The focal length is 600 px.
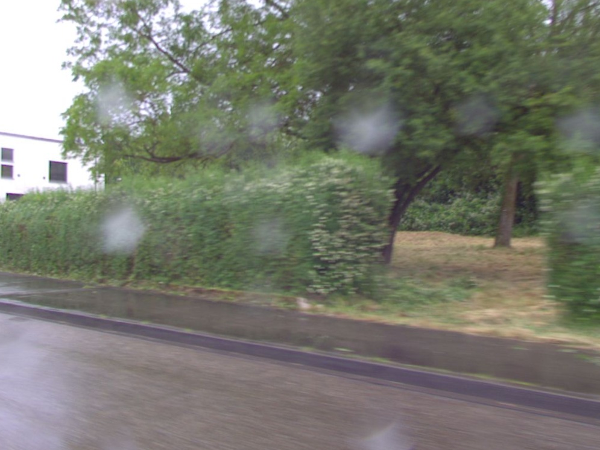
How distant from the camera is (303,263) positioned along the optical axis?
10320 millimetres

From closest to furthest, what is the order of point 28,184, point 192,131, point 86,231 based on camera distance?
point 86,231, point 192,131, point 28,184

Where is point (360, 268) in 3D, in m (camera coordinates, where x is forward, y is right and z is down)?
(10.52, 1.05, 0.74)

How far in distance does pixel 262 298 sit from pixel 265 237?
1091 millimetres

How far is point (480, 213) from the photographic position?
42.4 metres

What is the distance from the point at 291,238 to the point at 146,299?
4.45m

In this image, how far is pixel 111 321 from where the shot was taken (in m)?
14.5

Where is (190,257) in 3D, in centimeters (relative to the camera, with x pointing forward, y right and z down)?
(1276, -234, 67)

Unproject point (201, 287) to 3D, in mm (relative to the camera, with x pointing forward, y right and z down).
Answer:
(12371, -2038, 1252)

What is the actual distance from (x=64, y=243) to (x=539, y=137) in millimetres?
12391

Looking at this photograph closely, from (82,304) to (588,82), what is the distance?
13.6 m

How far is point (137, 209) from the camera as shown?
46.9 ft

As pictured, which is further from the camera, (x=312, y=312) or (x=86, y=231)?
(x=86, y=231)

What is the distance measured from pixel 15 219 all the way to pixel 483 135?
15.0 m

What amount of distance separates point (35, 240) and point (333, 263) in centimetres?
1180

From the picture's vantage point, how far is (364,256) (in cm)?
1058

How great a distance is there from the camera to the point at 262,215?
11.1 metres

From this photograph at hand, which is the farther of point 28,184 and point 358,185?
point 28,184

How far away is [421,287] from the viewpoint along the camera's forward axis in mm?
13421

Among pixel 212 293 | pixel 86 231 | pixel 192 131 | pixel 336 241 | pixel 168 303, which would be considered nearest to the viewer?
pixel 336 241

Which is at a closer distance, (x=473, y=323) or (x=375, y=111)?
(x=473, y=323)

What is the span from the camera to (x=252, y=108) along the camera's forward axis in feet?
61.4

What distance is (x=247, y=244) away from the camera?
1130cm
